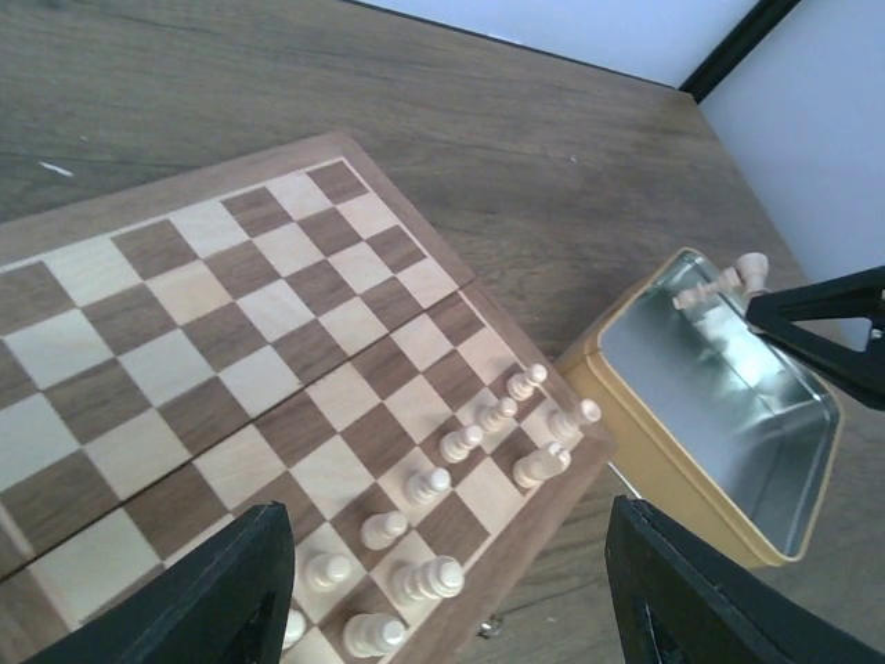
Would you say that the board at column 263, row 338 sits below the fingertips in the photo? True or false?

false

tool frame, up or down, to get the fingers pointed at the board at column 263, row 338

down

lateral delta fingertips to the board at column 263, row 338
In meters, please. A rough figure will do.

left 0.10

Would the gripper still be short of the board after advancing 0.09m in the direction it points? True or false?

true

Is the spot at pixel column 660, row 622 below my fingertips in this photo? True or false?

true

